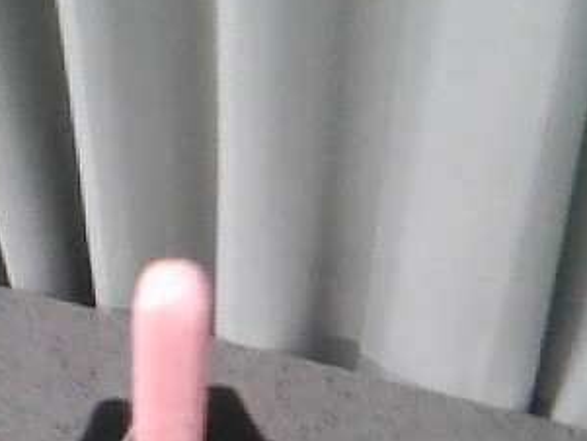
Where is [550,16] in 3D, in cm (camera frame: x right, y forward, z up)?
(10.9, 43.1, 8.7)

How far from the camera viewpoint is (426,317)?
1.818ft

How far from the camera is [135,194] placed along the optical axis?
575 millimetres

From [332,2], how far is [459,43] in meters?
0.066

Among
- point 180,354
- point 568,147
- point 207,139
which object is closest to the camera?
point 180,354

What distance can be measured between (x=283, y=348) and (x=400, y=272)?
0.095m

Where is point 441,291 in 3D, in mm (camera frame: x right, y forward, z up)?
(79, 538, -38)

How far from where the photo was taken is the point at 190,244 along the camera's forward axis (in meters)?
0.610

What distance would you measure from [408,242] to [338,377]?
0.312 ft

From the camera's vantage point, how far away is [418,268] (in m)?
0.541

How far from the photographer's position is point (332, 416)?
21.64 inches

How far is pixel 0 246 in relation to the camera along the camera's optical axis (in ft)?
2.099

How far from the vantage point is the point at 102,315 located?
0.607 metres

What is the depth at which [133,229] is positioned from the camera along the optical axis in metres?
0.590

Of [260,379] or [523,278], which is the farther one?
[260,379]

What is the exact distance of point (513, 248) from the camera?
0.502 metres

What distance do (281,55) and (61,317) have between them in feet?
0.769

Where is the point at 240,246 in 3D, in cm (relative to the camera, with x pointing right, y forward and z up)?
(-3.0, 55.8, -1.5)

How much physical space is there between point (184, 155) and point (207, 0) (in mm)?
101

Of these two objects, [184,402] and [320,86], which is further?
[320,86]

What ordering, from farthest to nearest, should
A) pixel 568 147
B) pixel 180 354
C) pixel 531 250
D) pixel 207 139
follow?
1. pixel 207 139
2. pixel 531 250
3. pixel 568 147
4. pixel 180 354

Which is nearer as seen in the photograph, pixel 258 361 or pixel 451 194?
pixel 451 194

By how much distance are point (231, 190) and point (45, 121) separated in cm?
13.0
